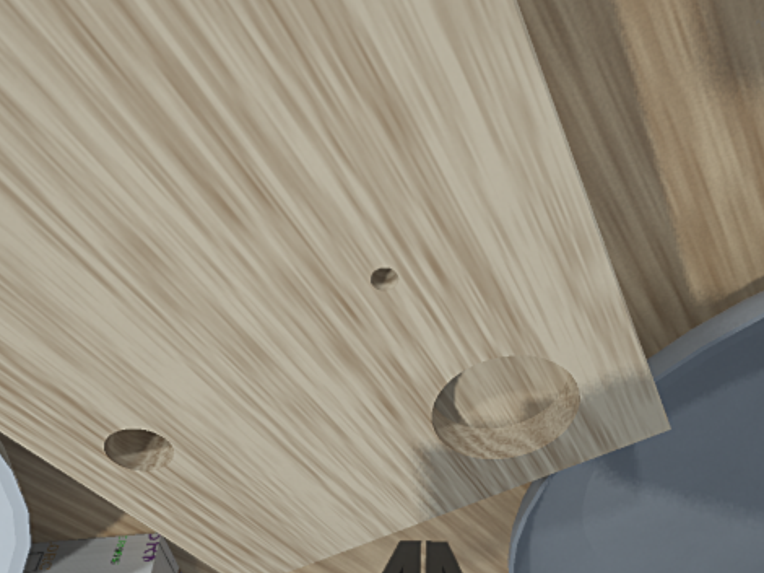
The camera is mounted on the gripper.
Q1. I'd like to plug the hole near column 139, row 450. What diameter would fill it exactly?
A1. about 12 mm

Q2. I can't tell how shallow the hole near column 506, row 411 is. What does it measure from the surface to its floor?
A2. about 8 mm

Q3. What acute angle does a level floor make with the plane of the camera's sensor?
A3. about 36°

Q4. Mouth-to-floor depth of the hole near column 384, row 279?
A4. about 6 mm

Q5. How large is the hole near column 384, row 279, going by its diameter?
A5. about 4 mm

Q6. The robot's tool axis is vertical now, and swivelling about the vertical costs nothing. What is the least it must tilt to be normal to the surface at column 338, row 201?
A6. about 0°

